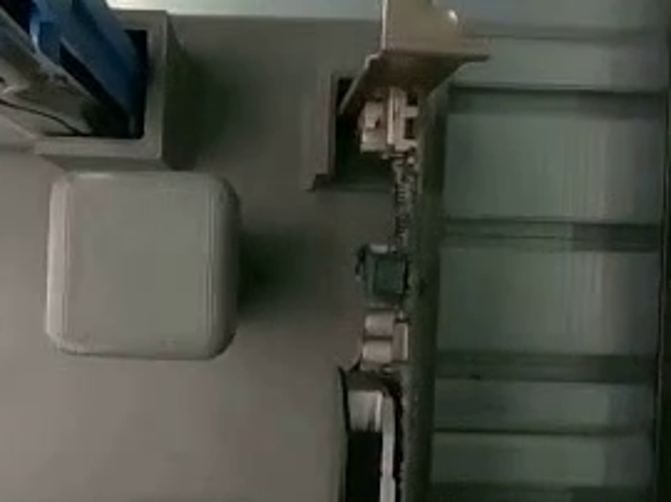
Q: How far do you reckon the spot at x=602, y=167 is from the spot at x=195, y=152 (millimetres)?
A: about 122mm
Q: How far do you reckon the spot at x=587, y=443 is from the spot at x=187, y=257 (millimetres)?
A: about 187mm
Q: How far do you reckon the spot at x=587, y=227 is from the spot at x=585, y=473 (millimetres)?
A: about 74mm
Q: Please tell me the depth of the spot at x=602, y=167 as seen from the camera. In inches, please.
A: about 11.8in
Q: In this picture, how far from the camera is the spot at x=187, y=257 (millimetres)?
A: about 149mm
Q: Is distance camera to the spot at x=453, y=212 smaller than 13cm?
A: no
